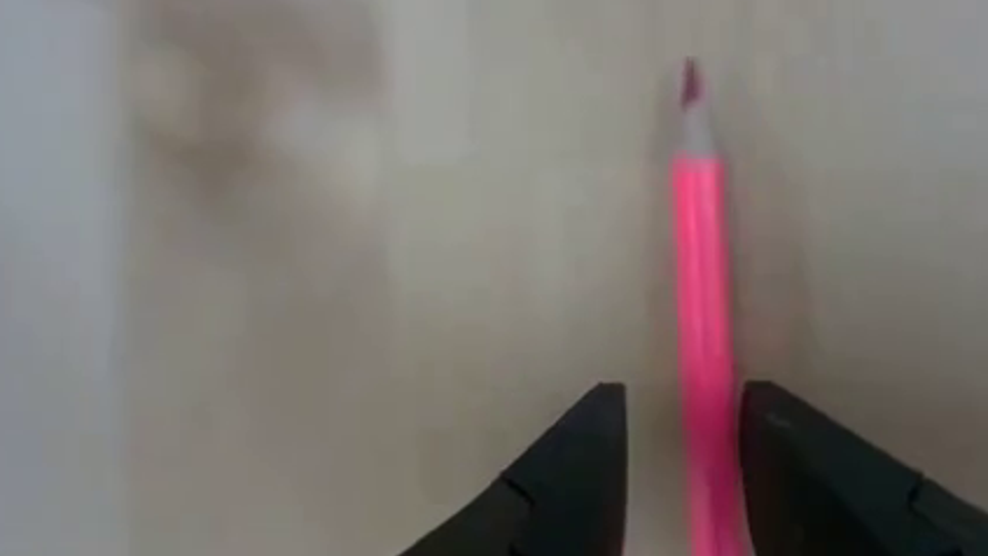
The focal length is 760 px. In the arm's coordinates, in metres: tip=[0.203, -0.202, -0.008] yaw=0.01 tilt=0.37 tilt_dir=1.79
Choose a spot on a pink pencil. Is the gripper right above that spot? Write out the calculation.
Pink pencil: pixel (699, 290)
Spot straight below the gripper: (679, 429)
Gap right in the picture ~ 0.002 m
Gap up in the picture ~ 0.020 m
Picture right, in the arm's axes = (cos(yaw), sin(yaw)) = (cos(0.01), sin(0.01)) = (1.000, 0.010)
Picture up, in the arm's axes = (-sin(yaw), cos(yaw)) = (-0.010, 1.000)
Move = gap right * picture right + gap up * picture up = 0.002 * (1.000, 0.010) + 0.020 * (-0.010, 1.000) = (0.002, 0.020) m
Target = tip + move = (0.203, -0.202) + (0.002, 0.020) = (0.205, -0.182) m
Length of the move = sqrt(0.002**2 + 0.020**2) = 0.02010 m
Lined up (within 0.02 m)? 0.02010 >= 0.02, so no
